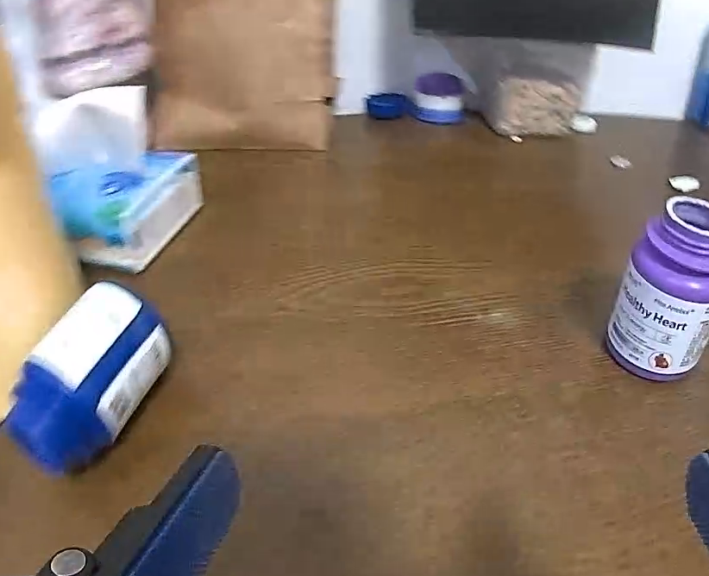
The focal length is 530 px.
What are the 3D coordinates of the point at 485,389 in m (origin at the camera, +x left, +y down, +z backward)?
(-0.071, 0.056, -0.284)

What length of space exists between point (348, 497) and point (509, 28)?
452 mm

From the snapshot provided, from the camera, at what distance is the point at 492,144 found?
0.550m

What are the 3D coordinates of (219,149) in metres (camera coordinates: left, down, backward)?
(0.153, -0.150, -0.565)

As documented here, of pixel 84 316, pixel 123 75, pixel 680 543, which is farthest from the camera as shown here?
pixel 123 75

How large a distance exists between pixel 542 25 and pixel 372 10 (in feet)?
0.685

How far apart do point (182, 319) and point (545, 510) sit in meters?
0.250

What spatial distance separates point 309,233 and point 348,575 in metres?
0.271

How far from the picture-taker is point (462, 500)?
0.231m

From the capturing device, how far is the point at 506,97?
54.4 cm

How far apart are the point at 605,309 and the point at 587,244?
3.17 inches

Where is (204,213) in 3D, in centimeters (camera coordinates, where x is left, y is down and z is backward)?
(13.3, -6.4, -45.5)

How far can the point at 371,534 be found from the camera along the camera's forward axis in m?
0.221

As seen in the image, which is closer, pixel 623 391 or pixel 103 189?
pixel 623 391

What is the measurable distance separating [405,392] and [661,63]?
0.613 m

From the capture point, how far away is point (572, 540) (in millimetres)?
208

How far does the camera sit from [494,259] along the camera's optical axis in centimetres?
37.9

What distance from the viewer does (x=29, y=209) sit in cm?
26.1

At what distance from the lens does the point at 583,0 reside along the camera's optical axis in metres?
0.433

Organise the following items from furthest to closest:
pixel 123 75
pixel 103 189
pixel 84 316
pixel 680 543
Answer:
pixel 123 75 → pixel 103 189 → pixel 84 316 → pixel 680 543

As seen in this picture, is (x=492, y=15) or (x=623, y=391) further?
(x=492, y=15)

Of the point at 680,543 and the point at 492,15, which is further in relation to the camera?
the point at 492,15

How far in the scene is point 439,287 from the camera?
35.7 cm
